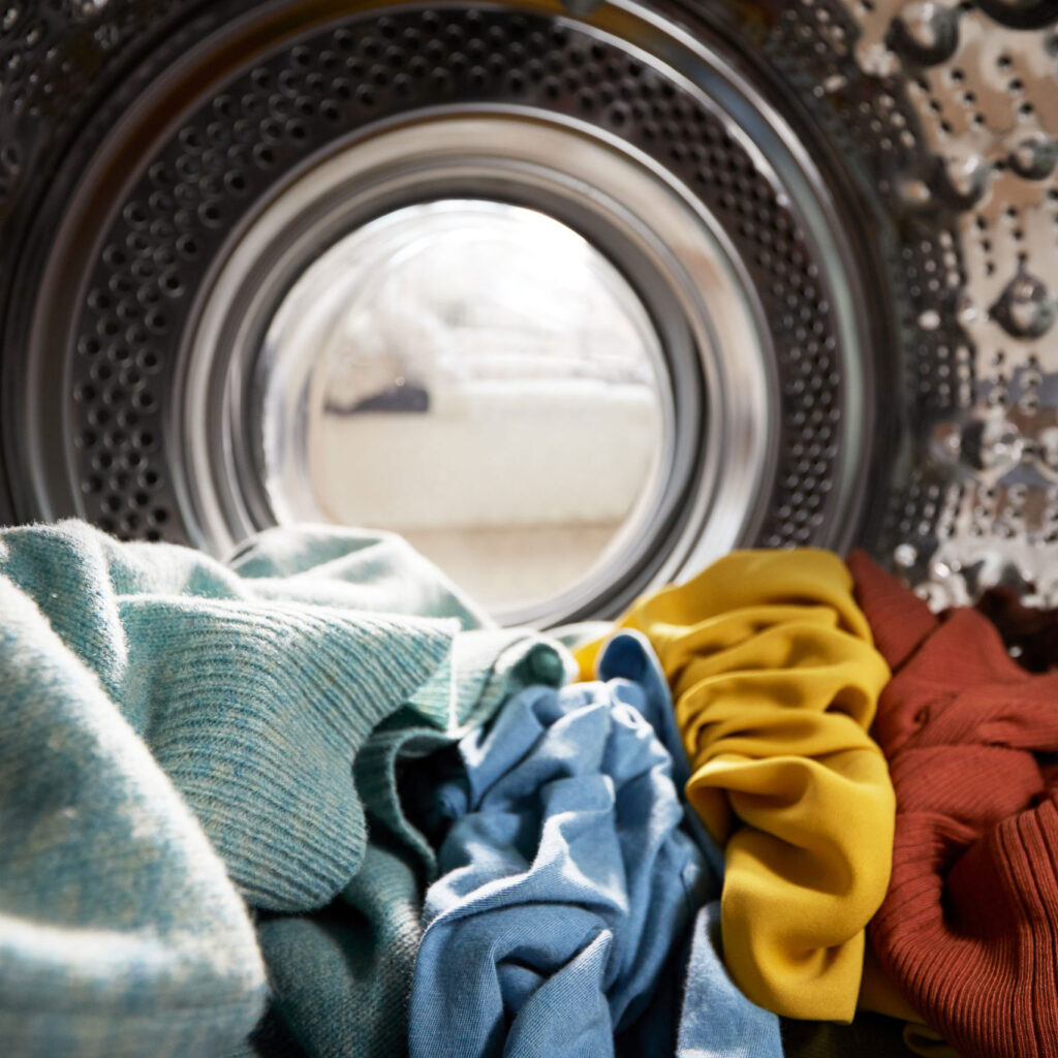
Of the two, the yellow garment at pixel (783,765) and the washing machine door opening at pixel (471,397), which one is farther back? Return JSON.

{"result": "washing machine door opening"}

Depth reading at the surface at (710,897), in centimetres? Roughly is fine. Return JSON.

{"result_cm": 78}

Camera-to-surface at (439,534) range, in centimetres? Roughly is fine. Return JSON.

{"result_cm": 118}

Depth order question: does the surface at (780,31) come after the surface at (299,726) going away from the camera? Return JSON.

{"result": true}

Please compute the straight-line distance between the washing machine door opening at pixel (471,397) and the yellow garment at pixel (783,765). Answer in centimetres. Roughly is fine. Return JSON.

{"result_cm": 47}

